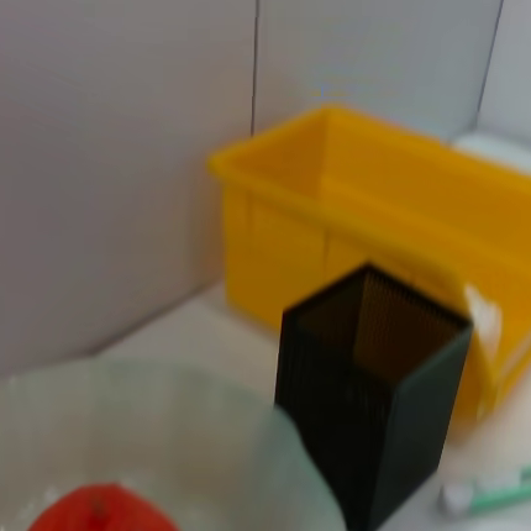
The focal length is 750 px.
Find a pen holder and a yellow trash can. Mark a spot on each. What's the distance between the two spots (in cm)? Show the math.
Pen holder: pixel (372, 352), depth ≈ 44.1 cm
Yellow trash can: pixel (336, 190), depth ≈ 59.9 cm
Difference across the image ≈ 10.6 cm
Depth difference = 59.9 - 44.1 = 15.8 cm
Total distance = √(difference across the image² + depth difference²) = √(10.6² + 15.8²) = 19.0 cm
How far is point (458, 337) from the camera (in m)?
0.38
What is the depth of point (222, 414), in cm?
40.2
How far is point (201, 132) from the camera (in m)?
0.49
